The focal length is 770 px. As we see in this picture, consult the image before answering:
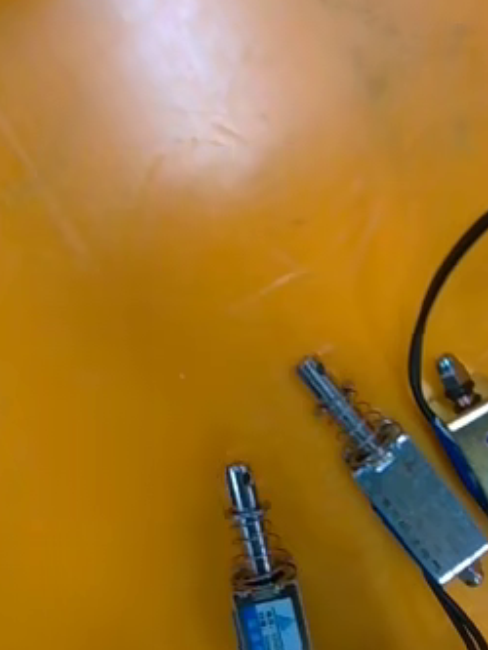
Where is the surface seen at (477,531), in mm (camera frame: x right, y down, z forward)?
(45, 40, 146)

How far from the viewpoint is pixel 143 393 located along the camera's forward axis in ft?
0.51

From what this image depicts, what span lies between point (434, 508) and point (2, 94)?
0.373ft

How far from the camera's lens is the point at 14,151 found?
0.485 feet

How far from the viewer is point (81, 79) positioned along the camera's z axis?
5.78 inches

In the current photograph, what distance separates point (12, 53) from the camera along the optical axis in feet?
0.48

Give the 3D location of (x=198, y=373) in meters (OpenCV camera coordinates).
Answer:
(-0.009, 0.010, 0.155)

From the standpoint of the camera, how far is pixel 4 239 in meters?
0.15

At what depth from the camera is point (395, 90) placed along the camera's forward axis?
14.9 cm

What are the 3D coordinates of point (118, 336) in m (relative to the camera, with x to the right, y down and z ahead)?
(-0.025, 0.003, 0.153)

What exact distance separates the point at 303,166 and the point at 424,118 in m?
0.03

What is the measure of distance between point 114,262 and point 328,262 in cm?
4.2

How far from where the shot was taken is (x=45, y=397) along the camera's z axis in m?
0.15

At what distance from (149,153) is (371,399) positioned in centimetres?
6.6

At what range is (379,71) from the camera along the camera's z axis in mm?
149

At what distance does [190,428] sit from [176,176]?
50mm

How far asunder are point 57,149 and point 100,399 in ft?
0.16

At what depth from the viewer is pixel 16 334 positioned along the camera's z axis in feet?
0.50
